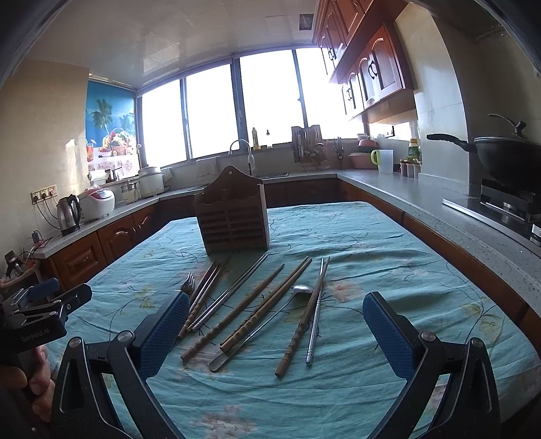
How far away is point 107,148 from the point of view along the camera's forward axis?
1.503 metres

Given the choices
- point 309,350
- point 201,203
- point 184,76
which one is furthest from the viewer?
point 184,76

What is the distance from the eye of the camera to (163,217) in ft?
5.136

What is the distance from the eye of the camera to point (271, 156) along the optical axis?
183.7 cm

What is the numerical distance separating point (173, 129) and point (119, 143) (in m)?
0.677

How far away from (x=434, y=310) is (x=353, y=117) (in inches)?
69.06

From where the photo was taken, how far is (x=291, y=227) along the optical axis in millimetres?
557

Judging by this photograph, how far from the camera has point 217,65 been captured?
1.707m

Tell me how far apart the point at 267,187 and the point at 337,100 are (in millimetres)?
1288

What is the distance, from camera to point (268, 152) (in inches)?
72.19

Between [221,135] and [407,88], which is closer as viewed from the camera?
[407,88]

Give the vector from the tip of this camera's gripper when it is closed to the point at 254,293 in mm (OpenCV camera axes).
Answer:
(-30, 53, 160)

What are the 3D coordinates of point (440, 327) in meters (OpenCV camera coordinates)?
(0.185, 0.108, 0.160)

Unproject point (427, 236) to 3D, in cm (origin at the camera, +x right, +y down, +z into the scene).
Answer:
(34.5, 1.1, 37.9)

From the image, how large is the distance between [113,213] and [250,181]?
1.287m

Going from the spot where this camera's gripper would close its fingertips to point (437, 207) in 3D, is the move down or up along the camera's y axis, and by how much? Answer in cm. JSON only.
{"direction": "up", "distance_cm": 9.6}

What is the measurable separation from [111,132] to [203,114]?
3.541 feet

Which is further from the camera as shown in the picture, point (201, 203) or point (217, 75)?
point (217, 75)

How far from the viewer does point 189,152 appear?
2.079 metres

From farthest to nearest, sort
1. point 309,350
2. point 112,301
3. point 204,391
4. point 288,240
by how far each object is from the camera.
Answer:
point 288,240 → point 112,301 → point 309,350 → point 204,391

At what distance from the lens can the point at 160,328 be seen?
0.235 feet

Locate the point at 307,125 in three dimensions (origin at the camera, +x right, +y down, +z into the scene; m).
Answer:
(0.334, -1.082, 1.907)

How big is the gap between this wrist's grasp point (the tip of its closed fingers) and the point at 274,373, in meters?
0.101

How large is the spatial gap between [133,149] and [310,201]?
2149 millimetres

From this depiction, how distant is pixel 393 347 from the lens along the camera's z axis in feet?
0.224

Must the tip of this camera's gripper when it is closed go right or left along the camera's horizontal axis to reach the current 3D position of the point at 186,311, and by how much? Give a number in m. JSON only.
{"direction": "left", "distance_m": 0.048}

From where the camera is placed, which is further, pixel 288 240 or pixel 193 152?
pixel 193 152
